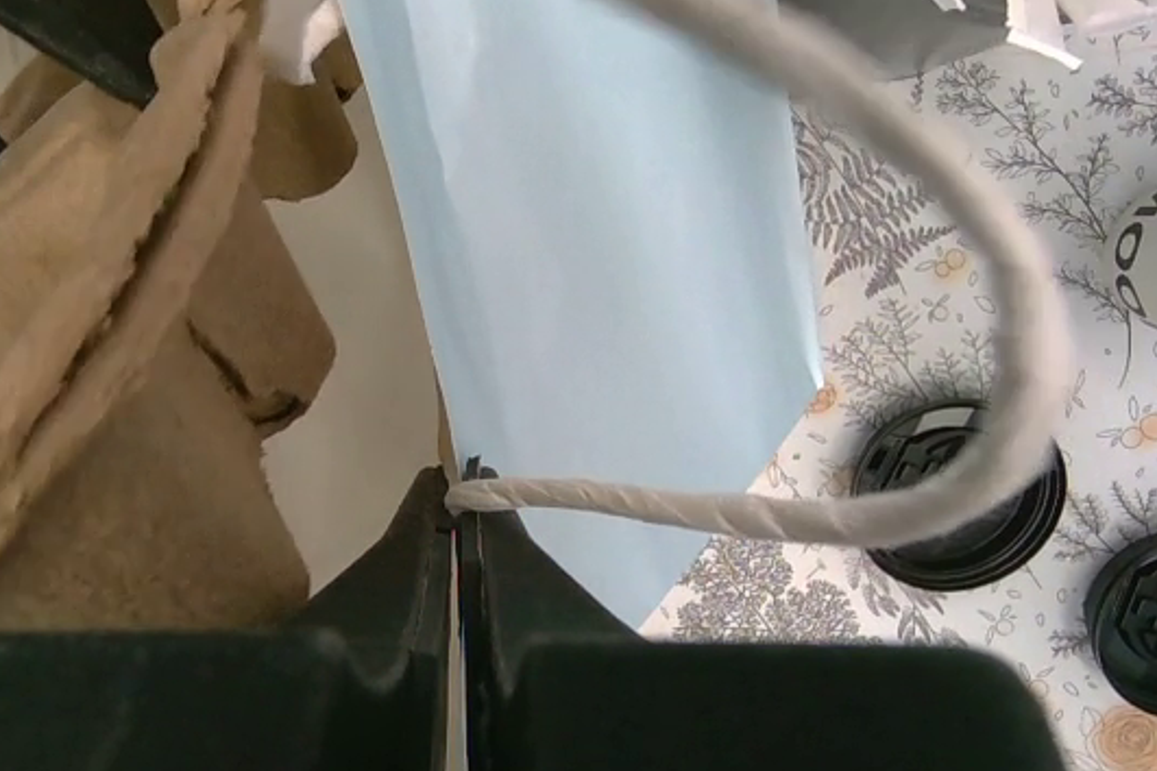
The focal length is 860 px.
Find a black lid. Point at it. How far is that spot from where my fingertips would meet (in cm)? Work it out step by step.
Where the fingertips would meet: at (461, 485), depth: about 14.9 cm
Black lid: at (1125, 606), depth: about 38.9 cm
Ahead = object depth - fingertip depth = 38.9 - 14.9 = 24.0 cm
Right of the fingertips: about 30.3 cm
Down from the fingertips: about 8.7 cm
Total distance = sqrt(ahead^2 + right^2 + down^2) = sqrt(24.0^2 + 30.3^2 + 8.7^2) = 39.6 cm
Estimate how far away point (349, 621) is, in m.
0.082
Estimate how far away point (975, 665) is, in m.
0.033
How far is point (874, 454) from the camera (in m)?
0.393
